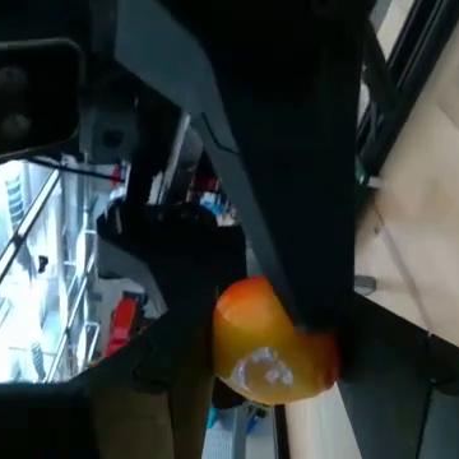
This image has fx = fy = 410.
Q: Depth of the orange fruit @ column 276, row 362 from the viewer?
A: approximately 0.086 m
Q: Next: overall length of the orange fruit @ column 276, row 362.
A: approximately 0.029 m
